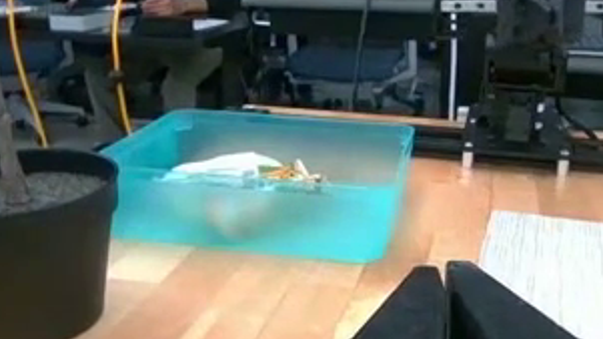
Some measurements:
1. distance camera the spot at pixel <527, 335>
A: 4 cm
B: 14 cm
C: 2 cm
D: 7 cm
D: 7 cm
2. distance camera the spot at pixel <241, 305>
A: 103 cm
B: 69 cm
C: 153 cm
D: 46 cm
D: 46 cm
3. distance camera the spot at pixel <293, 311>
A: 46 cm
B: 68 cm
A: 46 cm
